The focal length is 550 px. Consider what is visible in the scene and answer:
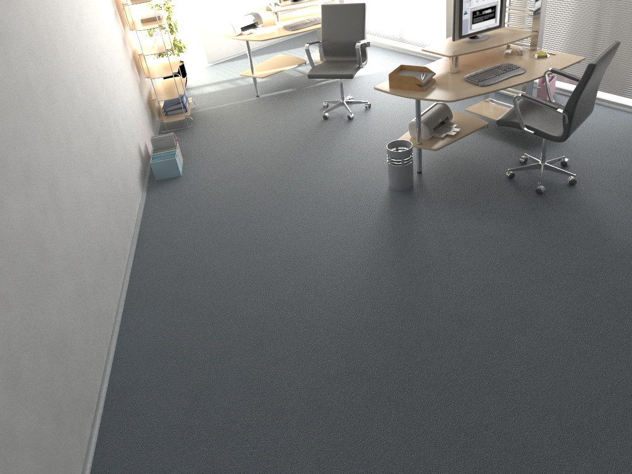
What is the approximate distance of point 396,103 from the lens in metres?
6.02

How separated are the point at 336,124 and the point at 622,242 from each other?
304cm

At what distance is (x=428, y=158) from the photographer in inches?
194

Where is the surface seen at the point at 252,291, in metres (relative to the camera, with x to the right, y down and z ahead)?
(-0.44, 0.37, 3.77)

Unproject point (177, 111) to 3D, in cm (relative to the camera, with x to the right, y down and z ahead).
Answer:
(-158, -143, 624)

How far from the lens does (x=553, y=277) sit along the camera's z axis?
3.49 metres

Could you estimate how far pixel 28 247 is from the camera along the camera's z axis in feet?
8.73

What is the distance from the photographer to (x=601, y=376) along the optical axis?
286 cm

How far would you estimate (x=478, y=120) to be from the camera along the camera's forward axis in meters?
4.80

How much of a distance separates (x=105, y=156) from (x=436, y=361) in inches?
112

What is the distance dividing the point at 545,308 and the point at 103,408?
8.69 ft

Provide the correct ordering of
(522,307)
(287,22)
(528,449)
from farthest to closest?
(287,22) → (522,307) → (528,449)

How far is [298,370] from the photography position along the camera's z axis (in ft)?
10.3

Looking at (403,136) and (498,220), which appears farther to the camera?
(403,136)

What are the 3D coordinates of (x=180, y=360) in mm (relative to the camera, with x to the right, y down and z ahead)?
(-824, 749, 3331)

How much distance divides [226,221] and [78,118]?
137cm

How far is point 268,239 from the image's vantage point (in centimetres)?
424

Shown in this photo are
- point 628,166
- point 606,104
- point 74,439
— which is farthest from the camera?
point 606,104

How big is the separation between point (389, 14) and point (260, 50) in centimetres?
202

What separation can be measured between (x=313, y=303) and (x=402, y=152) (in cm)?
152

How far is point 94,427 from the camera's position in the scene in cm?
297

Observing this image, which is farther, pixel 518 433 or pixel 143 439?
pixel 143 439

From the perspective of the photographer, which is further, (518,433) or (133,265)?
(133,265)
